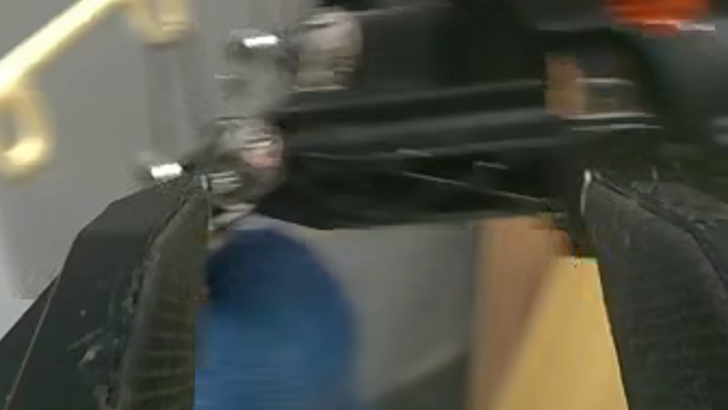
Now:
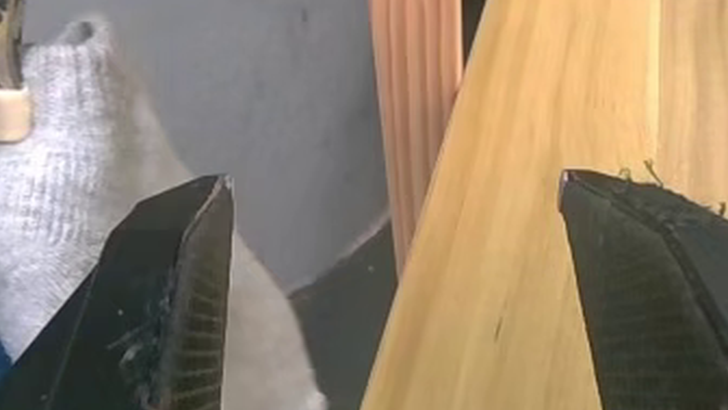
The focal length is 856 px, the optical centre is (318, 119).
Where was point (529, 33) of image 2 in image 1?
hidden
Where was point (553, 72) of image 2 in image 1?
hidden
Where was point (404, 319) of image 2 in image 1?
out of view
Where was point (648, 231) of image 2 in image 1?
on the gripper
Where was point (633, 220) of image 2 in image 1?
on the gripper
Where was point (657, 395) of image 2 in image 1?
on the gripper
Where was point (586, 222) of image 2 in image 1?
on the gripper
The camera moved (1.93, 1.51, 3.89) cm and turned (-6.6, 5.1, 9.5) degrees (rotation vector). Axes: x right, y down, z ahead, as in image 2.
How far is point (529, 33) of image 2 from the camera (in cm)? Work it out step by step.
Match in image 1: hidden, so can't triangulate
Depth by eye ≈ 46.6 cm
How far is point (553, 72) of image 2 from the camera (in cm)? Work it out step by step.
Match in image 1: hidden, so can't triangulate
Depth by eye ≈ 43.4 cm
